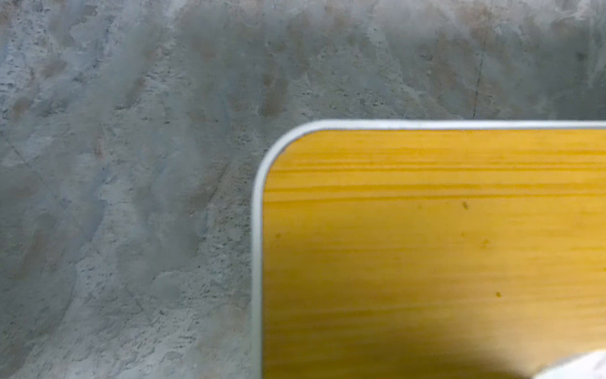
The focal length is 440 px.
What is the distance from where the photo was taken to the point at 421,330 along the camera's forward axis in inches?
3.20

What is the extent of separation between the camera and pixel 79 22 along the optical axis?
0.596ft

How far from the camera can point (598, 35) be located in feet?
0.603

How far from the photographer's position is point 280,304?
8.2 cm

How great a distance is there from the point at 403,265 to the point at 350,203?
0.049 feet

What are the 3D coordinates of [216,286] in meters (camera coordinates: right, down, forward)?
(-0.030, 0.034, 0.180)

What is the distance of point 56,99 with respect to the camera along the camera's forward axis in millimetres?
181

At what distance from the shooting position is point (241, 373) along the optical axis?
179mm

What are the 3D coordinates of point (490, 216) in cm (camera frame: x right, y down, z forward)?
(3.7, 0.5, 8.2)

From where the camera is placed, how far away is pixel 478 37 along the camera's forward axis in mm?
183

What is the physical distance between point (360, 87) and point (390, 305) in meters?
0.118

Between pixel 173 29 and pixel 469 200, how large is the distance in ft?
0.467

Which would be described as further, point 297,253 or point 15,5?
point 15,5

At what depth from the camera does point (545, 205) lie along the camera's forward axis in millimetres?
82

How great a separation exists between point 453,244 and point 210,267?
0.384ft

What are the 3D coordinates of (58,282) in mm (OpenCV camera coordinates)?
(-83, 30, 179)

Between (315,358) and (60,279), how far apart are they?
0.426ft

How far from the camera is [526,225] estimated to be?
0.082 metres

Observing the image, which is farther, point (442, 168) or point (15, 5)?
point (15, 5)

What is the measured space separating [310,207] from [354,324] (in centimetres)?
2.1

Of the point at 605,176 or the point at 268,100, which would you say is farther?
the point at 268,100
